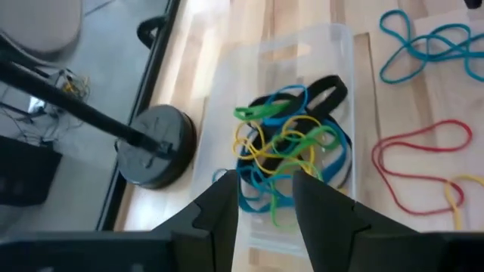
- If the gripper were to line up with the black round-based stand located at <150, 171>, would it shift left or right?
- Left
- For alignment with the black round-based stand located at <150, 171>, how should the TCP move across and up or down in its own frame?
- Left by 13.8 cm, down by 9.9 cm
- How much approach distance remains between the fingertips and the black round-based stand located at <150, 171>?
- 19.8 cm
